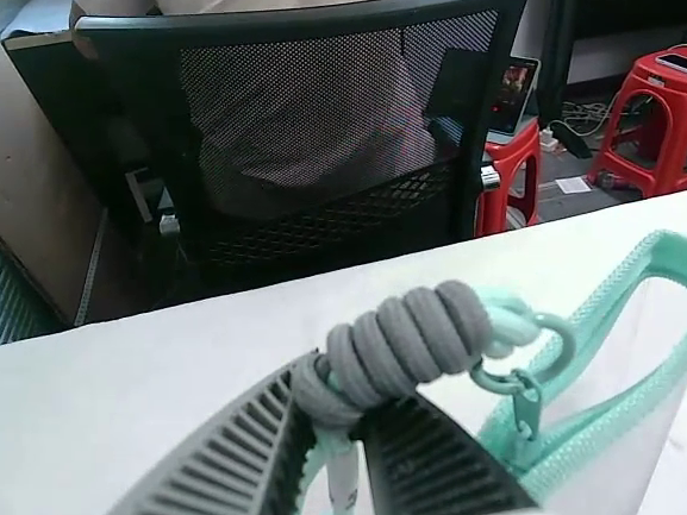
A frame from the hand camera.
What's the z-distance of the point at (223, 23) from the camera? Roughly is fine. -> Estimated at 58 cm.
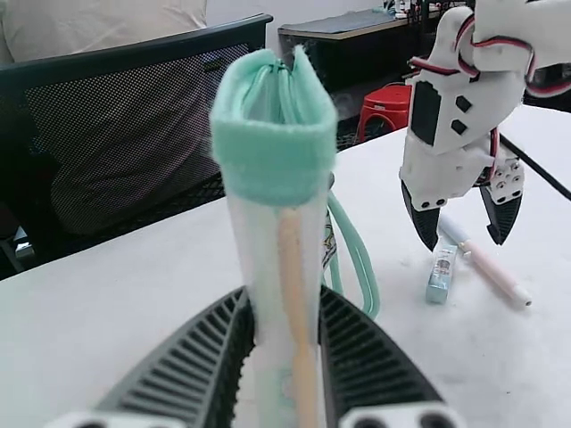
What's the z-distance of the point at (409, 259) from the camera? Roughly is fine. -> Estimated at 38 cm.
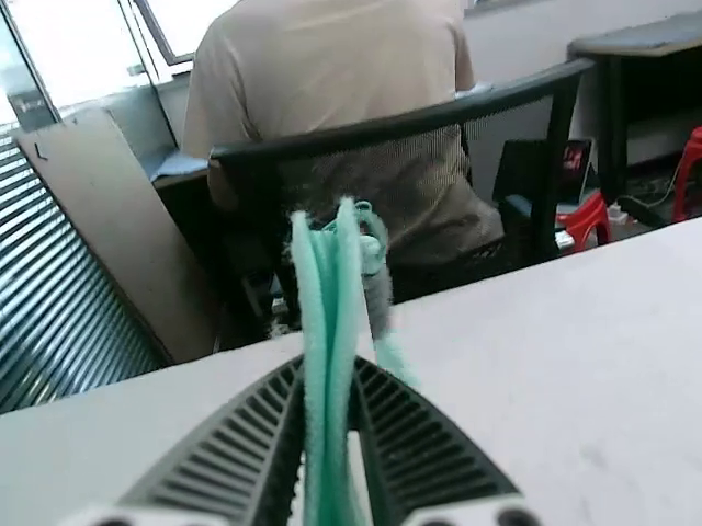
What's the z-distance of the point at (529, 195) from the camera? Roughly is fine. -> Estimated at 86 cm.
